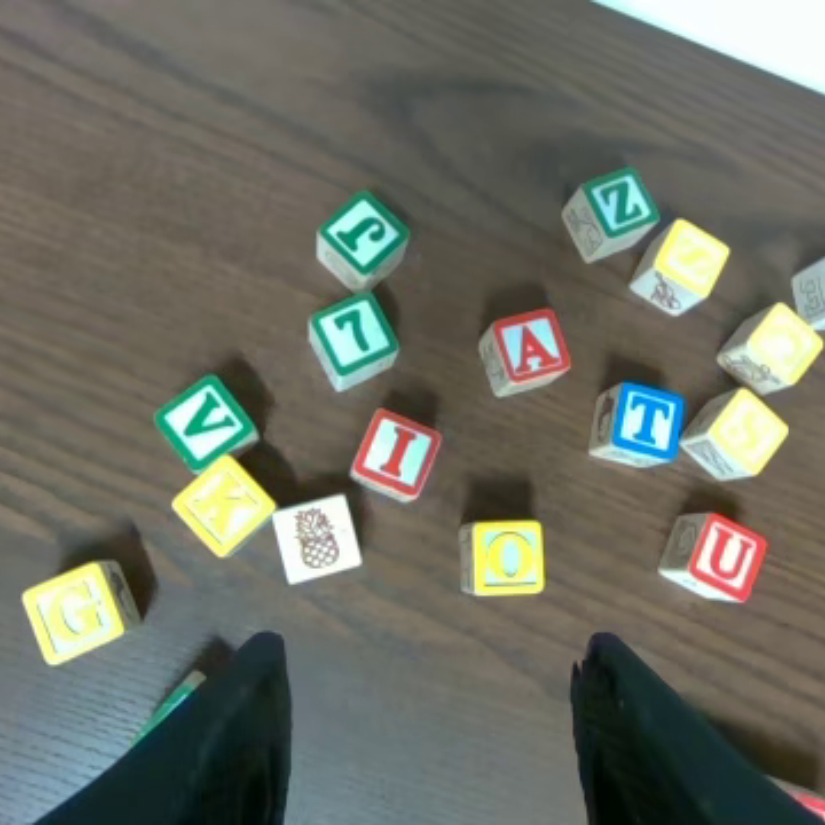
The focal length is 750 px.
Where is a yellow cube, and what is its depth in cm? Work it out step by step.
Pixel: (684, 262)
Opposite edges: (656, 307), (703, 233)
Apparent size = sqrt((703 - 656)^2 + (307 - 233)^2) = 88 px
Real size ≈ 4.0 cm
Distance from the camera = focal length * real size / apparent size = 750 * 4.0 / 88 = 34.1 cm
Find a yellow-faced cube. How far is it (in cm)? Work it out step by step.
Pixel: (225, 505)
Opposite edges: (197, 477), (251, 536)
Apparent size = sqrt((251 - 197)^2 + (536 - 477)^2) = 80 px
Real size ≈ 3.2 cm
Distance from the camera = focal length * real size / apparent size = 750 * 3.2 / 80 = 30.0 cm
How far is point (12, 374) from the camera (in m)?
0.32
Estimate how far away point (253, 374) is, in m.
0.34
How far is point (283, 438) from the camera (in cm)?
33.4
